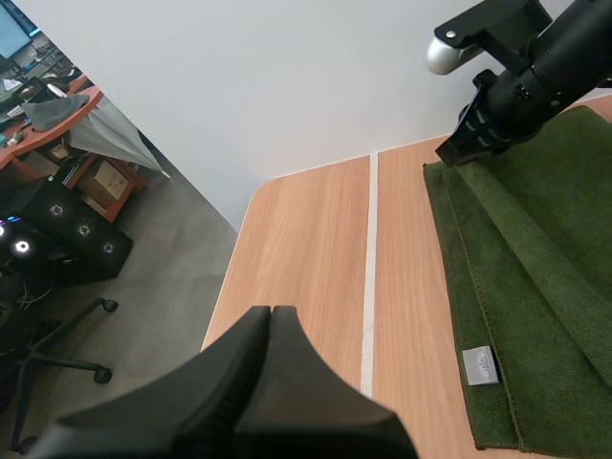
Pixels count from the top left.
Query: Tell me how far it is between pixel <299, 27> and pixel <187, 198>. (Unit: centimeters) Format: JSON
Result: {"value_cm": 181.9}
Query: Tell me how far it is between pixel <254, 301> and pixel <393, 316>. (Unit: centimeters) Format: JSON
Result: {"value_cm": 18.6}
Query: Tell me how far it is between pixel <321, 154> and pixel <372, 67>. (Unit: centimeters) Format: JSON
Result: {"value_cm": 16.2}
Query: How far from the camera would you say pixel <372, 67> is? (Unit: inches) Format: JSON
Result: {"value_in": 18.4}
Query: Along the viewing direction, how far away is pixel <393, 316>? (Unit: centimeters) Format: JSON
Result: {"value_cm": 38.9}
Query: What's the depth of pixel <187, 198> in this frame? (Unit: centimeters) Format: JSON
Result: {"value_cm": 211.8}
